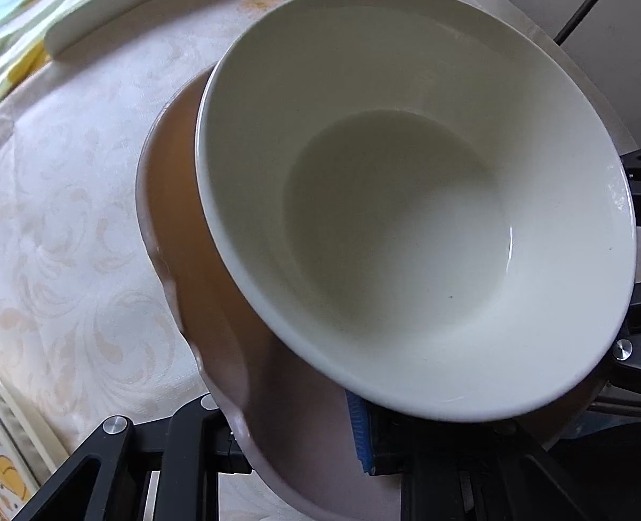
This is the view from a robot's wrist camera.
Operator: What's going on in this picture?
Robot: A glossy white bowl sits over a brownish-pink dish on a pale cloth with a swirling pattern, with black mechanical gripper parts visible along the edges.
Operator: distance from camera to pixel (136, 12)?
Robot: Approximately 16.7 cm.
Operator: Report the depth value at pixel (314, 203).
Robot: Approximately 9.3 cm.
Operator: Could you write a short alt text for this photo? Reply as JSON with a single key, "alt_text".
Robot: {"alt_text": "A white bowl tilted above a wavy-edged dish on a patterned tablecloth, with black gripper parts at the bottom."}
Operator: Give me the range from the camera to the table at (43, 230).
Robot: Approximately 13.1 cm.
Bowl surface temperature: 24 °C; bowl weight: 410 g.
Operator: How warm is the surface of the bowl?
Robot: The bowl's surface is at 24 °C.
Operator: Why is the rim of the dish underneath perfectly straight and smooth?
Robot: It isn't; its rim is wavy.
